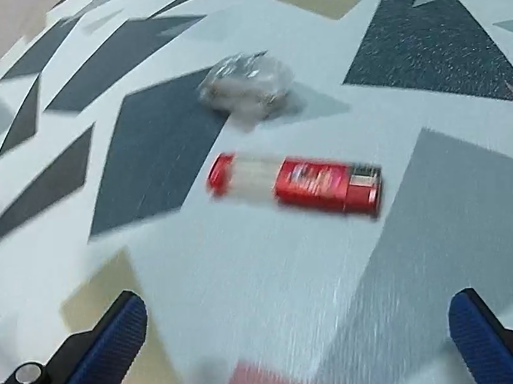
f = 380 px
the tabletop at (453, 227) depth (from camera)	6.1 inches
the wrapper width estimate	1.9 inches
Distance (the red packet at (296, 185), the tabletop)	2.8 inches
